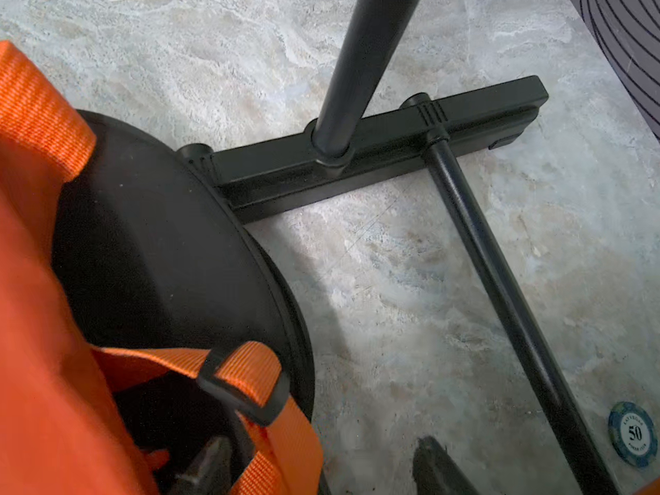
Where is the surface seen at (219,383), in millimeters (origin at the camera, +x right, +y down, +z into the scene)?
(-33, 38, 103)

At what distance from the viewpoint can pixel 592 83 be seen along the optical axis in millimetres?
377

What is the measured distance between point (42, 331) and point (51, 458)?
0.032m

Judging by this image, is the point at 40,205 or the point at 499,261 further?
the point at 499,261

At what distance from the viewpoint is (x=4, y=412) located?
3.44 inches

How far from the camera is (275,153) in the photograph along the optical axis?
20.8 centimetres

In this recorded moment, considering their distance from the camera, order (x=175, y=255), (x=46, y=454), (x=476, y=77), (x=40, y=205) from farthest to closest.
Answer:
1. (x=476, y=77)
2. (x=175, y=255)
3. (x=40, y=205)
4. (x=46, y=454)

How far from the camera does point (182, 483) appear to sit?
0.243 ft

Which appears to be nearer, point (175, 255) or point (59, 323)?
point (59, 323)

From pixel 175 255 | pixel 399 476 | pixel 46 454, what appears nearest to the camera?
pixel 46 454

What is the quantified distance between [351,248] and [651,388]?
259 mm

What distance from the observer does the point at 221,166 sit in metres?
0.194

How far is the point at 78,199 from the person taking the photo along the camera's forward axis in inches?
5.75

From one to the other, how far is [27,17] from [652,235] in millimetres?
525

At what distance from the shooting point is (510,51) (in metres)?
0.356

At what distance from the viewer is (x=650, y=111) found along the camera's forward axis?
40.9cm

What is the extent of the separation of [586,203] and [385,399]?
250 millimetres

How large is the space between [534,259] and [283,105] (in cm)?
22.7

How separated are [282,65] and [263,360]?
0.755 feet

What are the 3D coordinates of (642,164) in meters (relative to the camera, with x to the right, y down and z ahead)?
(0.306, -0.075, 0.359)

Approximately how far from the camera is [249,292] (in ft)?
0.510

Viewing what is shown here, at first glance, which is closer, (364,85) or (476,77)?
(364,85)

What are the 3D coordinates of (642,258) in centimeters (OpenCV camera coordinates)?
(27.4, 1.0, 32.0)
